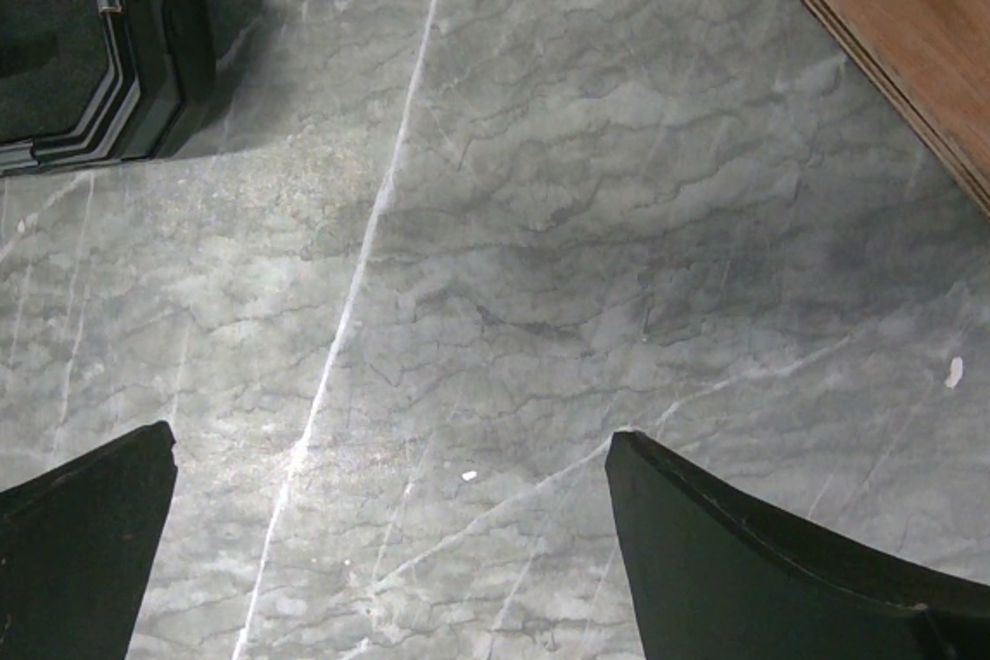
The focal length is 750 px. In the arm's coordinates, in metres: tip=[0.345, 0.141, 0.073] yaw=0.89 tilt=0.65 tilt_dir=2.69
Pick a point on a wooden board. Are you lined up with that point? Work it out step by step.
Wooden board: at (980, 23)
Spot straight below the gripper: (435, 362)
Gap right in the image ≈ 0.120 m
Gap up in the image ≈ 0.084 m
Image right, in the arm's axes = (cos(yaw), sin(yaw)) = (cos(0.89), sin(0.89)) = (0.629, 0.777)
Image up, in the arm's axes = (-sin(yaw), cos(yaw)) = (-0.777, 0.629)
Move = gap right * image right + gap up * image up = 0.120 * (0.629, 0.777) + 0.084 * (-0.777, 0.629) = (0.010, 0.146) m
Target = tip + move = (0.345, 0.141) + (0.010, 0.146) = (0.355, 0.287) m
Distance to move = sqrt(0.010^2 + 0.146^2) = 0.146 m
Lined up (within 0.02 m)? 0.146 >= 0.02, so no
